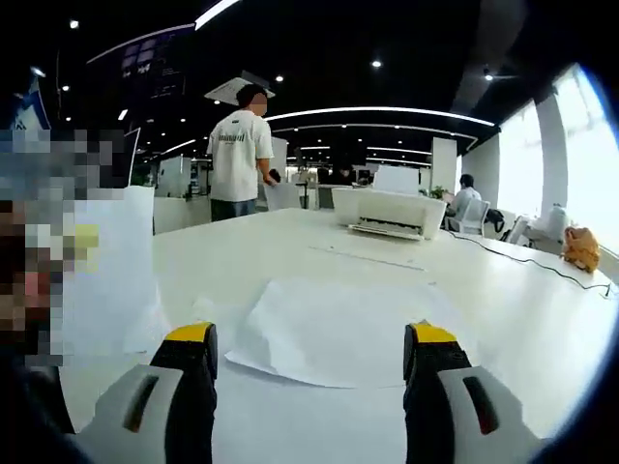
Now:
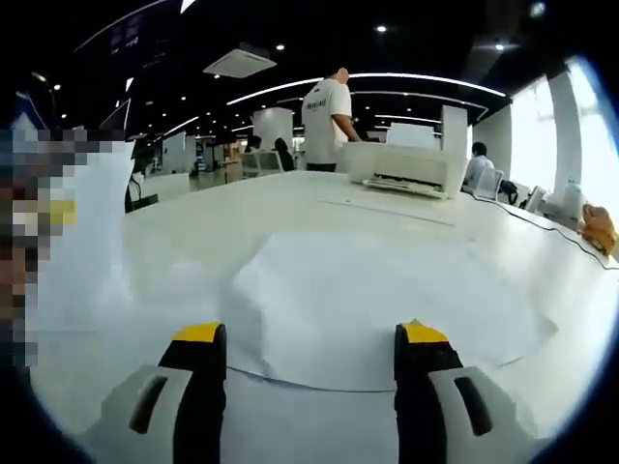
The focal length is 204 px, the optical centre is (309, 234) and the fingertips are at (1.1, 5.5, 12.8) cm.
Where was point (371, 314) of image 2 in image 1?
[354, 346]
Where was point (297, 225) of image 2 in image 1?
[292, 272]
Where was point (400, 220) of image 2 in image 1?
[378, 267]
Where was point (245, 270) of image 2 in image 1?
[255, 311]
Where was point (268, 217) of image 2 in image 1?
[268, 262]
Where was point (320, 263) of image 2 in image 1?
[310, 306]
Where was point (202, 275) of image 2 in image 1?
[221, 312]
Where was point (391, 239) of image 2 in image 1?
[367, 285]
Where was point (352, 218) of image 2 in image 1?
[336, 266]
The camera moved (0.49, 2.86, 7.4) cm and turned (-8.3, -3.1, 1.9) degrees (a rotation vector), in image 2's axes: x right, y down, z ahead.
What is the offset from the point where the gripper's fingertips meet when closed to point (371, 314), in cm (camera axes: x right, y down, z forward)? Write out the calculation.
In image 1: (354, 346)
Lens distortion: too large to triangulate
Depth by eye ≈ 13.5 cm
Right of the camera ≈ 4.4 cm
Down from the camera ≈ 5.7 cm
Offset = (right, down, depth) − fingertips = (4.4, 5.7, 13.5) − (1.1, 5.5, 12.8) = (3.3, 0.2, 0.7) cm
Between the fingers? maybe
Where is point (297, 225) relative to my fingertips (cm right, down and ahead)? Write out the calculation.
In image 1: (292, 272)
Lens distortion: too large to triangulate
Depth by eye ≈ 30.1 cm
Right of the camera = (x − centre x) × depth ÷ focal length = (297 − 309) × 30.1 ÷ 204 = -1.8 cm
Down from the camera = (y − centre y) × depth ÷ focal length = (225 − 234) × 30.1 ÷ 204 = -1.3 cm
Offset = (right, down, depth) − fingertips = (-1.8, -1.3, 30.1) − (1.1, 5.5, 12.8) = (-2.9, -6.8, 17.3) cm
Between the fingers? no
